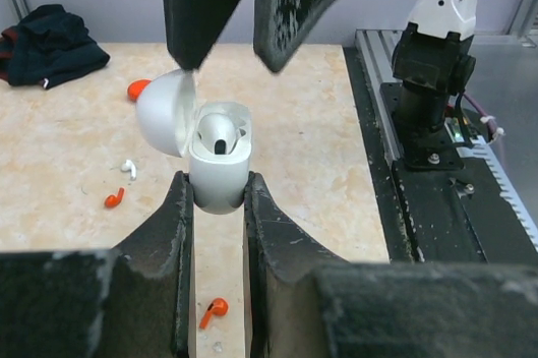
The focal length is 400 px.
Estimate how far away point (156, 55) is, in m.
0.782
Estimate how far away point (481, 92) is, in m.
0.622
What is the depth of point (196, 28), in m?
0.136
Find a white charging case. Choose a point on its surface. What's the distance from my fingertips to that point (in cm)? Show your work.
Where the fingertips would meet: at (223, 183), depth ≈ 14.9 cm
White charging case: at (169, 118), depth ≈ 12.0 cm
Forward = object depth - fingertip depth = 12.0 - 14.9 = -2.9 cm
Right of the fingertips ≈ -1.7 cm
Down from the fingertips ≈ -2.3 cm
Total distance = √(forward² + right² + down²) = √((-2.9)² + (-1.7)² + (-2.3)²) = 4.1 cm
